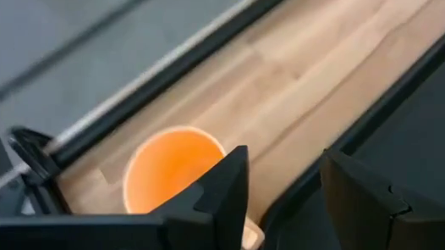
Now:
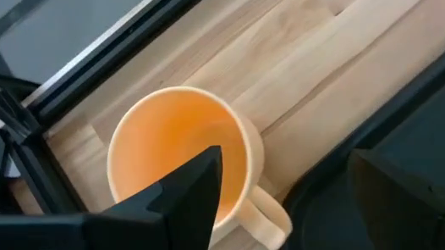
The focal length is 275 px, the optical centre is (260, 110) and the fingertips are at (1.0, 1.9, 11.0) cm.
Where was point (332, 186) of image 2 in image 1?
[298, 209]
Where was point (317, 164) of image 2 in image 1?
[285, 192]
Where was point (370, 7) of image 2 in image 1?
[321, 73]
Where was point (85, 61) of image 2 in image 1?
[98, 116]
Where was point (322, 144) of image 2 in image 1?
[289, 177]
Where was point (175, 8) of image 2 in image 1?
[174, 76]
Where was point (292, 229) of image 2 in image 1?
[264, 238]
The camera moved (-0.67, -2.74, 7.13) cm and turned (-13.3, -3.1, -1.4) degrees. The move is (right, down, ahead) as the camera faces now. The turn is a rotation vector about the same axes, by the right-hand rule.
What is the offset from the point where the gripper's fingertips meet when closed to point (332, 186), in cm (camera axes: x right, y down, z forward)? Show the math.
Match in image 1: (298, 209)
Lens distortion: small
Without the rotation = (298, 209) rotated by (13.3, 3.1, 1.4) degrees = (309, 143)
Disparity in y = 143 − 186 = -43 px
Pixels from centre = 143 − 110 = 33 px
Depth = (focal length × move down − pixels from centre × move ahead) ÷ disparity = (275 × (-2.74) − 33 × 7.13) ÷ (-43) = (-753.5 − 235.29) ÷ (-43) = -988.79 ÷ (-43) = 23.0 cm
Right of the camera = (x − centre x) × depth ÷ focal length = (332 − 260) × 23.0 ÷ 275 = 6.0 cm
Down from the camera = (y − centre y) × depth ÷ focal length = (186 − 110) × 23.0 ÷ 275 = 6.4 cm
From the fingertips = (right, down, depth) − fingertips = (6.0, 6.4, 23.0) − (1.0, 1.9, 11.0) = (5.0, 4.5, 12.0) cm
Between the fingers? no
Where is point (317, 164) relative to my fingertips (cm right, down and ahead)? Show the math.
Match in image 1: (285, 192)
Lens distortion: small
Without the rotation = (285, 192) rotated by (13.3, 3.1, 1.4) degrees = (298, 127)
Disparity in y = 127 − 164 = -37 px
Pixels from centre = 127 − 110 = 17 px
Depth = (focal length × move down − pixels from centre × move ahead) ÷ disparity = (275 × (-2.74) − 17 × 7.13) ÷ (-37) = (-753.5 − 121.21) ÷ (-37) = -874.71 ÷ (-37) = 23.6 cm
Right of the camera = (x − centre x) × depth ÷ focal length = (317 − 260) × 23.6 ÷ 275 = 4.9 cm
Down from the camera = (y − centre y) × depth ÷ focal length = (164 − 110) × 23.6 ÷ 275 = 4.6 cm
From the fingertips = (right, down, depth) − fingertips = (4.9, 4.6, 23.6) − (1.0, 1.9, 11.0) = (3.9, 2.7, 12.6) cm
Between the fingers? no
